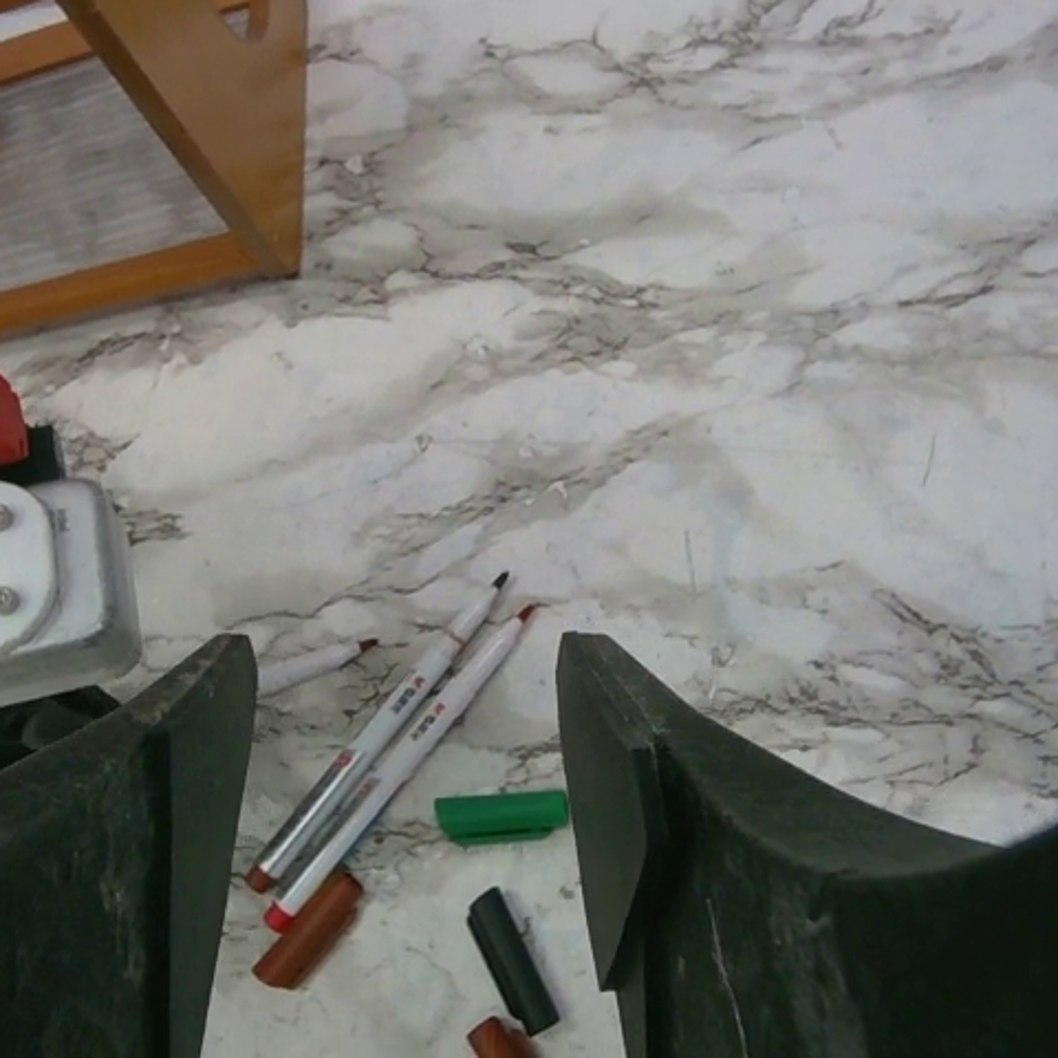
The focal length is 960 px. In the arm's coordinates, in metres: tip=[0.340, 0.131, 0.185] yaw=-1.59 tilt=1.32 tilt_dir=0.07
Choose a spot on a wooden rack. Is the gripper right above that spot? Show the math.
Wooden rack: pixel (208, 78)
Where the gripper would land: (598, 812)
Offset right in the image ~ -0.111 m
Offset up in the image ~ 0.257 m
Image right, in the arm's axes = (cos(yaw), sin(yaw)) = (cos(-1.59), sin(-1.59)) = (-0.019, -1.000)
Image up, in the arm's axes = (-sin(yaw), cos(yaw)) = (1.000, -0.019)
Move = offset right * image right + offset up * image up = -0.111 * (-0.019, -1.000) + 0.257 * (1.000, -0.019) = (0.259, 0.106) m
Target = tip + move = (0.340, 0.131) + (0.259, 0.106) = (0.599, 0.237) m
Distance to move = sqrt(0.259**2 + 0.106**2) = 0.280 m
Lined up (within 0.02 m)? 0.280 >= 0.02, so no
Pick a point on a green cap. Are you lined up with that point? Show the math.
Green cap: pixel (501, 816)
Where the gripper would land: (598, 812)
Offset right in the image ~ -0.029 m
Offset up in the image ~ -0.001 m
Image right, in the arm's axes = (cos(yaw), sin(yaw)) = (cos(-1.59), sin(-1.59)) = (-0.019, -1.000)
Image up, in the arm's axes = (-sin(yaw), cos(yaw)) = (1.000, -0.019)
Move = offset right * image right + offset up * image up = -0.029 * (-0.019, -1.000) + (-0.001) * (1.000, -0.019) = (0.000, 0.029) m
Target = tip + move = (0.340, 0.131) + (0.000, 0.029) = (0.340, 0.160) m
Distance to move = sqrt(0.000**2 + 0.029**2) = 0.029 m
Lined up (within 0.02 m)? 0.029 >= 0.02, so no
